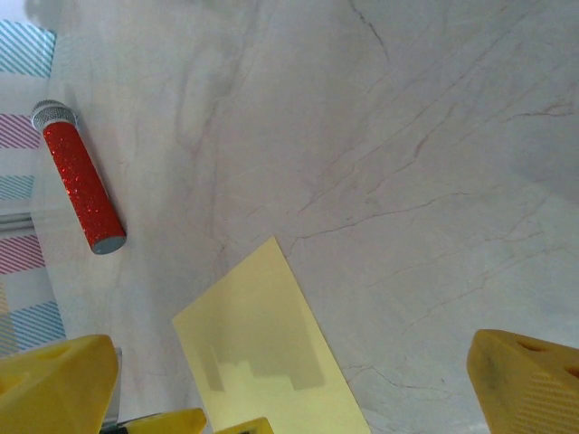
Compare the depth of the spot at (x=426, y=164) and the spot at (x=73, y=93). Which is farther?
I'd go with the spot at (x=73, y=93).
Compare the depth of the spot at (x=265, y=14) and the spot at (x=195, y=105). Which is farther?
I'd go with the spot at (x=195, y=105).
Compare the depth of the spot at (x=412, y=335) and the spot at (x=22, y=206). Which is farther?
I'd go with the spot at (x=22, y=206).
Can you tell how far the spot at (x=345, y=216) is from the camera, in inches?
Somewhere near 7.7 in.
